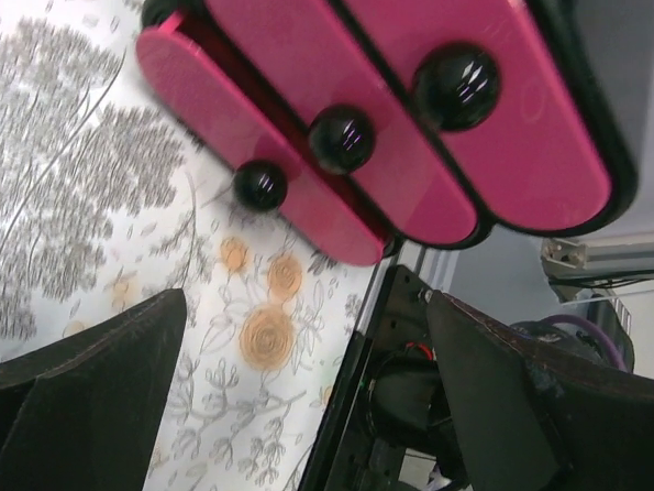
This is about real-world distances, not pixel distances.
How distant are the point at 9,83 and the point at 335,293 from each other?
0.720ft

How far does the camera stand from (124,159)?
221 millimetres

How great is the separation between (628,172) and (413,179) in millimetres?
87

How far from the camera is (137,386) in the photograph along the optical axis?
106 mm

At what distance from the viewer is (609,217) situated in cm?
17.3

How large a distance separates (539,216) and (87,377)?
0.178m

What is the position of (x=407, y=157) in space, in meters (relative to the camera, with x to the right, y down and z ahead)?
(0.037, -0.041, 0.203)

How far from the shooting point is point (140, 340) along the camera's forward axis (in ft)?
0.353

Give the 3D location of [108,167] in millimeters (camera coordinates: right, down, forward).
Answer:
(-112, -40, 215)

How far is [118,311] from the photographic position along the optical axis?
0.211 m

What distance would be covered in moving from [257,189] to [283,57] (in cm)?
6.6

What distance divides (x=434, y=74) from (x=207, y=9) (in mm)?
108

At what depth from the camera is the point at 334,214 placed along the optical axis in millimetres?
249

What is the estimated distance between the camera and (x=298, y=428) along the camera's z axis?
27.4 cm

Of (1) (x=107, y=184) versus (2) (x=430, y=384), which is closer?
(1) (x=107, y=184)

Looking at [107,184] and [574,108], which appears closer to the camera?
[574,108]

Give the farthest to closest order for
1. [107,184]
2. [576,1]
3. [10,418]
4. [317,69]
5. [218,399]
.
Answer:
[218,399], [107,184], [317,69], [576,1], [10,418]

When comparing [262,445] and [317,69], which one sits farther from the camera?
[262,445]

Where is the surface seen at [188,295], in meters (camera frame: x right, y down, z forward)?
(-0.077, 0.028, 0.236)

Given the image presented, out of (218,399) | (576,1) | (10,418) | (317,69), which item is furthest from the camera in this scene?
(218,399)

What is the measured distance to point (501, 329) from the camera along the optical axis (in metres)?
0.108

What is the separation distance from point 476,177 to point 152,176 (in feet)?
0.540

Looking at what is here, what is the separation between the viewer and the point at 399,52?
6.34 inches
